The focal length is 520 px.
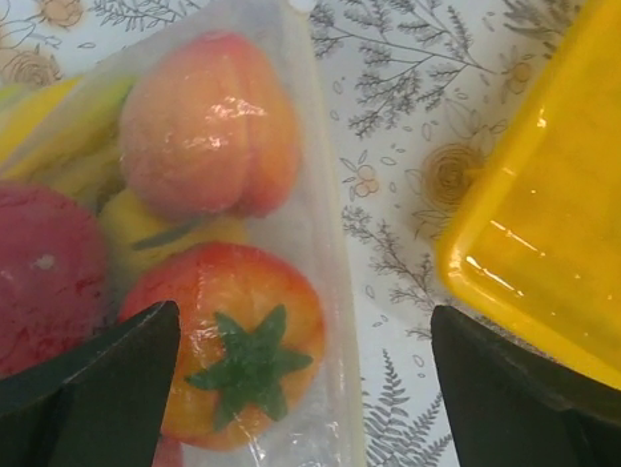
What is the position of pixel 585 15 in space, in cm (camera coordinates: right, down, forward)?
(13.2, -10.4, 25.2)

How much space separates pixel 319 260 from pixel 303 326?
0.360 feet

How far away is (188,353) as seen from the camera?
0.570 ft

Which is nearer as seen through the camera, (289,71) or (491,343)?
(491,343)

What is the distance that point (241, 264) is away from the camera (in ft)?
0.617

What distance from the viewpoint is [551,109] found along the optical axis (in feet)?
0.795

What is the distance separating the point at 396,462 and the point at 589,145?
0.221 m

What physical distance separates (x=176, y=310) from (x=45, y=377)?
60 mm

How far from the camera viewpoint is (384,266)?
0.303 meters

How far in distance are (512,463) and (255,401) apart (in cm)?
11.0

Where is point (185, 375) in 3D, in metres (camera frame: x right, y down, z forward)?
(-0.042, 0.048, 0.174)

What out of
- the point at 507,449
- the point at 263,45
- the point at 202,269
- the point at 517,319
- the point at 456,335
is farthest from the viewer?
the point at 263,45

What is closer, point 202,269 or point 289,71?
point 202,269

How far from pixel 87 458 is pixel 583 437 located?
0.259 feet

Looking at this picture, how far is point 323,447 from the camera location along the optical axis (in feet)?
1.002

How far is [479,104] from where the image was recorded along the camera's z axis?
30.1 cm

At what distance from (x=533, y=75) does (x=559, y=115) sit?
0.027 m

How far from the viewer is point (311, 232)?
297mm

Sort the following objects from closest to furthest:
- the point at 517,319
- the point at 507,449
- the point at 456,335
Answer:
the point at 507,449 → the point at 456,335 → the point at 517,319

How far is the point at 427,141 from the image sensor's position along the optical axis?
0.301 m

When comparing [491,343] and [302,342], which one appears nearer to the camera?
[491,343]

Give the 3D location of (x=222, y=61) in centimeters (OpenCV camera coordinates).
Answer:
(-3.4, -6.6, 20.3)

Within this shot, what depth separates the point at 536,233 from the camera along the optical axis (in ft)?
1.008
